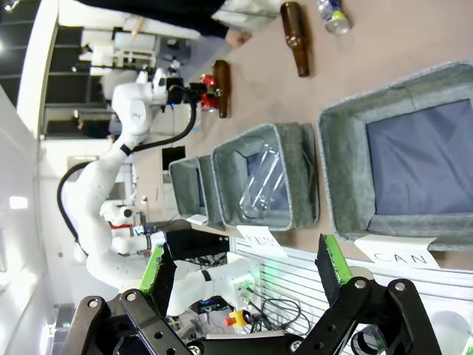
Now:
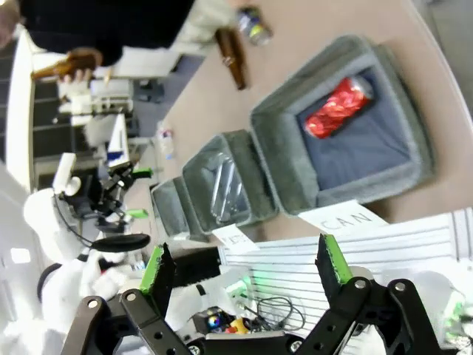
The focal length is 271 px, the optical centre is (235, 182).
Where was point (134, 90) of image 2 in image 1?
[160, 48]
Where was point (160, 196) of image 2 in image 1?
[178, 170]
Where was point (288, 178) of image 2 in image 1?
[344, 193]
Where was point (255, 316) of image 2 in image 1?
[258, 312]
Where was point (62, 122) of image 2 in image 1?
[80, 71]
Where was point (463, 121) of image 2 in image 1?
out of view
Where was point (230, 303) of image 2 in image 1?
[235, 295]
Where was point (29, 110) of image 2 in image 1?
[48, 54]
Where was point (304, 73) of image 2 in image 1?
[400, 86]
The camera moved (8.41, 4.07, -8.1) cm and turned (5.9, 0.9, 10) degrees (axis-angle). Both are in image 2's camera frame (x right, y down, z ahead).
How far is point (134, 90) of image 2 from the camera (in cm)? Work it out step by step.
Same point in image 1: (160, 48)
Lens distortion: too large to triangulate
Depth by eye ≈ 364.7 cm
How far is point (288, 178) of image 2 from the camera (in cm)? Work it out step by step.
Same point in image 1: (344, 193)
Lens distortion: too large to triangulate
Depth by eye ≈ 53.1 cm
